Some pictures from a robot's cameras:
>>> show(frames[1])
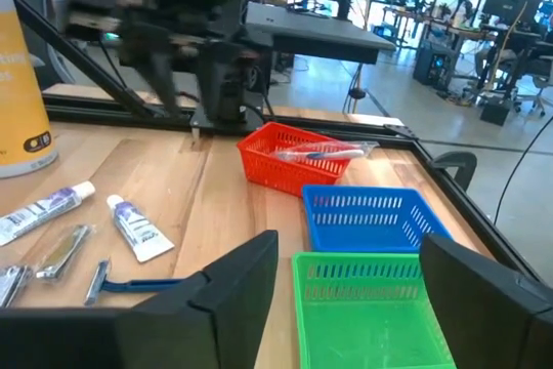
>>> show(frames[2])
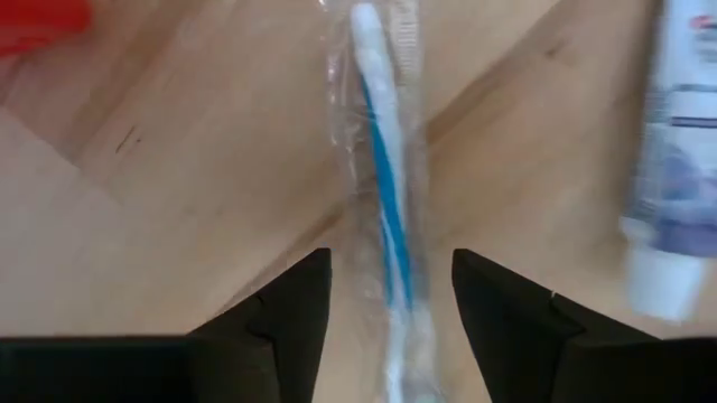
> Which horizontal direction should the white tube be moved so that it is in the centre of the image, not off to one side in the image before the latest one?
Right
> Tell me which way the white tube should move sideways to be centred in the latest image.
Left
